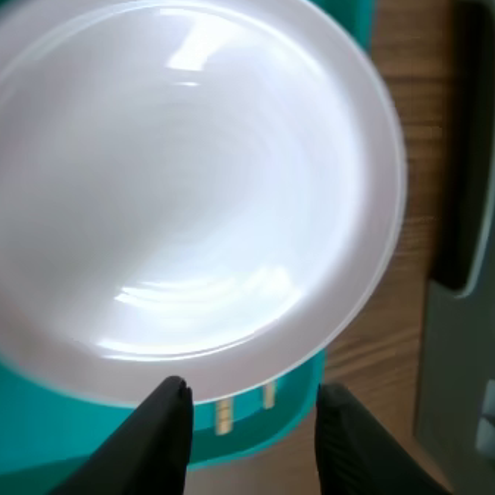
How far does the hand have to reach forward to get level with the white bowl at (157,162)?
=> 12 centimetres
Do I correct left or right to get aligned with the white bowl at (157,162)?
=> Left
